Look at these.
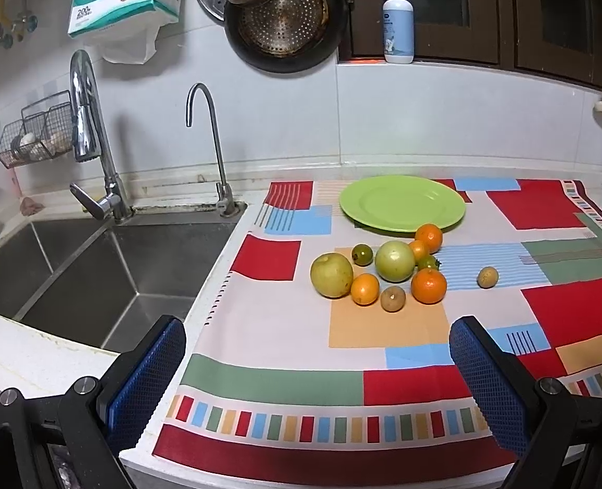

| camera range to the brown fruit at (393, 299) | 330 millimetres. |
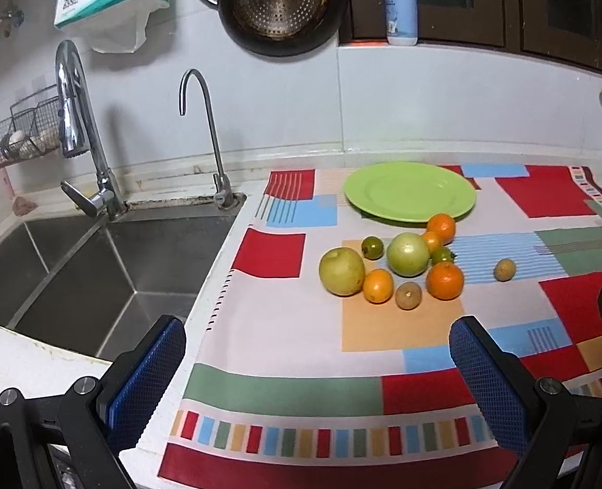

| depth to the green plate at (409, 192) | 517 millimetres. |
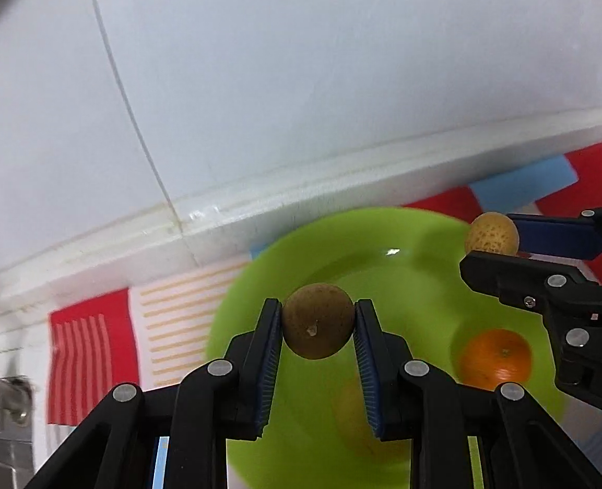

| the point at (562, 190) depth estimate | 245 millimetres. |
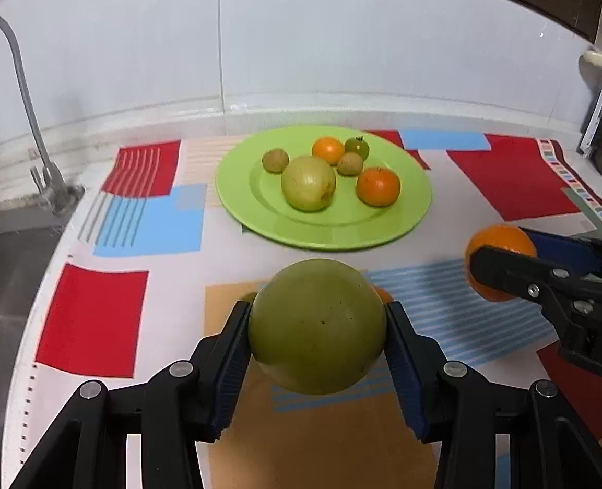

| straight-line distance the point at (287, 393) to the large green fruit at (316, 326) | 115 millimetres. |
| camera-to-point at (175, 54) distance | 317 millimetres. |
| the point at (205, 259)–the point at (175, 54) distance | 258 millimetres. |
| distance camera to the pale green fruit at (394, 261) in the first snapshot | 360 millimetres. |
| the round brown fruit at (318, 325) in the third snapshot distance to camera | 105 millimetres. |
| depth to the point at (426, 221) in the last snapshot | 299 millimetres. |
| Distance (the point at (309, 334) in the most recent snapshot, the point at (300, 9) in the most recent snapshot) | 368 millimetres. |
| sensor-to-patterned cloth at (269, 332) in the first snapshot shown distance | 332 millimetres. |
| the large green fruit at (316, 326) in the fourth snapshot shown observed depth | 90 millimetres. |
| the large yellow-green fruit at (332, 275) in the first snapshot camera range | 349 millimetres. |
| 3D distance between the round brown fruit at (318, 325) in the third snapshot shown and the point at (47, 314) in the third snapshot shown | 253 millimetres. |
